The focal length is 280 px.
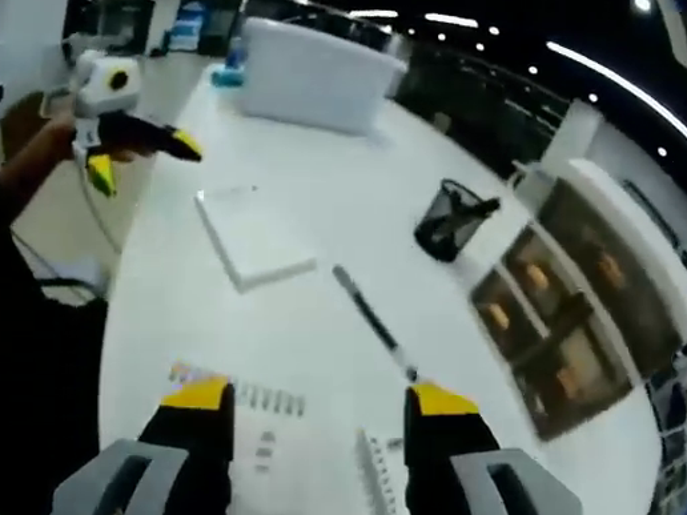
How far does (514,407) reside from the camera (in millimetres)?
236

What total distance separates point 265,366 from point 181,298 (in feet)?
0.335

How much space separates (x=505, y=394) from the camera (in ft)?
0.820

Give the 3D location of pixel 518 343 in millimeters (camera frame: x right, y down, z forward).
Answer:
(210, 102, 278)

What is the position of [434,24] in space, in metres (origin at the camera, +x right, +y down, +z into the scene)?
(1.771, -4.234, 3.645)

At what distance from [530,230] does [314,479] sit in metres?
0.311

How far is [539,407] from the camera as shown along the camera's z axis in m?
0.235

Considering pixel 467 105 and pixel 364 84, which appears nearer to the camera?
pixel 364 84

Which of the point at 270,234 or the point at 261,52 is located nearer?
the point at 270,234

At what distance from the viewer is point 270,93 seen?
573mm

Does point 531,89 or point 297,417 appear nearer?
point 297,417

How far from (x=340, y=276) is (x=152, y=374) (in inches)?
8.89

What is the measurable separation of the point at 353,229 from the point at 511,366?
30.0cm

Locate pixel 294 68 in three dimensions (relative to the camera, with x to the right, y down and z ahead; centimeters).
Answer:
(-10.5, -43.9, 54.0)

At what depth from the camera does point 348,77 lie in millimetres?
610

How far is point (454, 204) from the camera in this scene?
0.375m

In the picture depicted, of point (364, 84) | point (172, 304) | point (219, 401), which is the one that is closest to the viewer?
point (219, 401)

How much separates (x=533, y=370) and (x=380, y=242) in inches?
11.12

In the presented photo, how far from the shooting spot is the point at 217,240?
291mm

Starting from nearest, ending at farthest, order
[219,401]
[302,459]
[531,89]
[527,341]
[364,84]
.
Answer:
1. [219,401]
2. [302,459]
3. [527,341]
4. [364,84]
5. [531,89]

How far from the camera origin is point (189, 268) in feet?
0.854

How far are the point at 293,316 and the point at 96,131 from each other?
1.030 feet

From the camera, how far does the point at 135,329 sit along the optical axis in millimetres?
183
